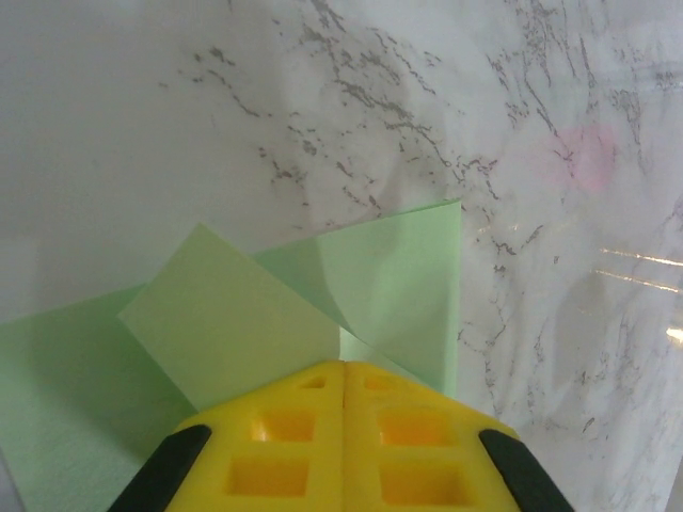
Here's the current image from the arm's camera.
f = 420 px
### Under 6 centimetres from the camera, the paper @ <397, 280>?
Nope.

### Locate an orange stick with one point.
The camera can't see the orange stick from here.

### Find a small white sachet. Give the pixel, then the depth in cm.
I can't find the small white sachet in this picture.

### Determine whether the spot at pixel <501, 122> or the spot at pixel <597, 286> is closer to the camera.
It looks like the spot at pixel <501, 122> is nearer.

### Tell me the distance from the viewpoint to the spot at pixel <476, 81>.
About 10.2 centimetres.

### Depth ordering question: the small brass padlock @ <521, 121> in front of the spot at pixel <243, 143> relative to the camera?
I can't tell, because I don't see any small brass padlock.

